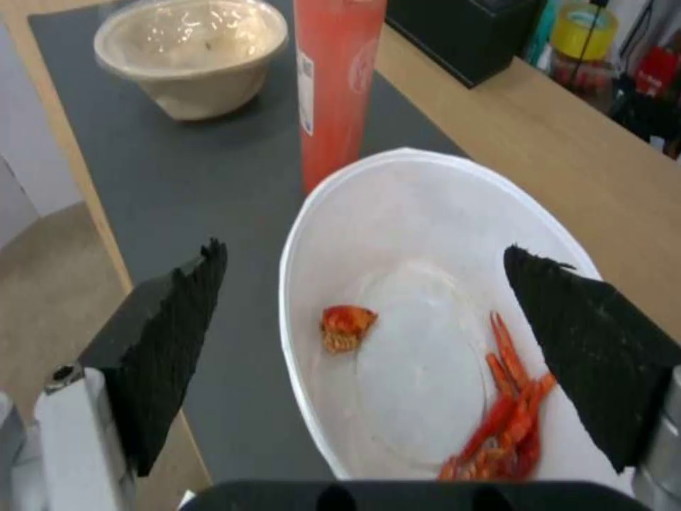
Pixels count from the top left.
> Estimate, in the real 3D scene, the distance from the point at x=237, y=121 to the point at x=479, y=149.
321 mm
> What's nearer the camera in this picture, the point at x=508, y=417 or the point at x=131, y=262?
The point at x=508, y=417
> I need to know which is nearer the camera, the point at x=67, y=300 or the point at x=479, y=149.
The point at x=479, y=149
